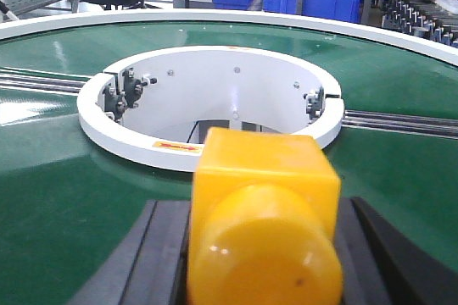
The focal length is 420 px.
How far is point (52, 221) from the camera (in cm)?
57.9
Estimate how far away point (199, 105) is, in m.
1.268
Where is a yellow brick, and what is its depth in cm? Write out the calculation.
Location: (267, 183)
Edges: (189, 230), (334, 230)
Apparent span = 334 - 189 = 145 px
Real span: about 3.3 cm
Depth = focal length * real span / apparent span = 420 * 3.3 / 145 = 9.6 cm
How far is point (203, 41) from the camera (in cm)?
145.8
